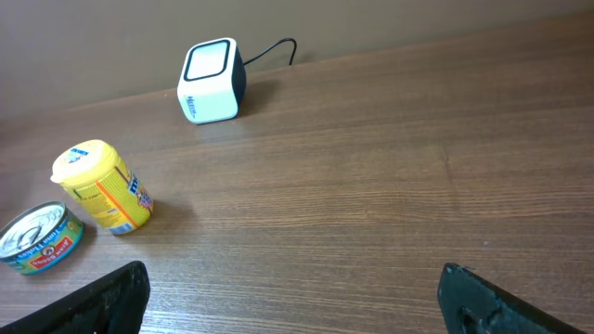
The separation between the fingertips and the can at (42, 235) measures 334 mm.
The separation between the fingertips and the yellow canister measures 258 mm.
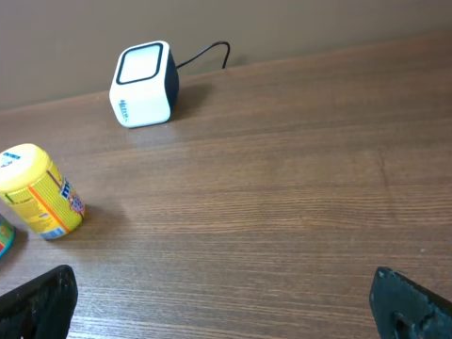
The separation between the fingertips and the can at (24, 179) measures 257 mm.
